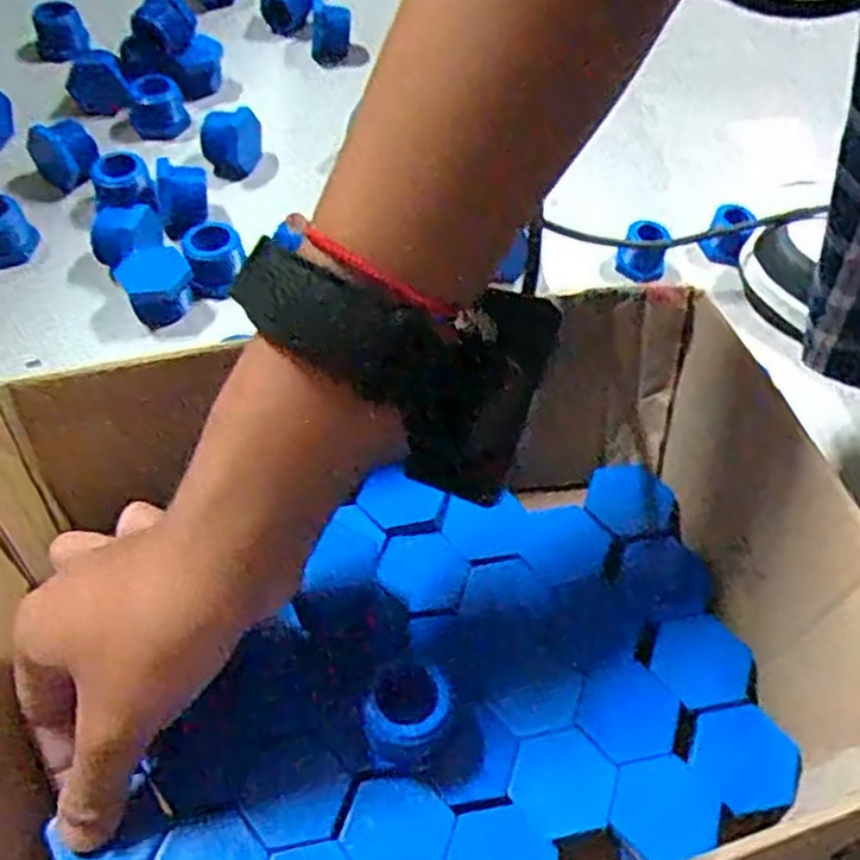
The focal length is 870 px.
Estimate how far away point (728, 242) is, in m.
0.51
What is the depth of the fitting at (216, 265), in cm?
48.3
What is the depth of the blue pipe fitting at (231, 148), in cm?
54.2
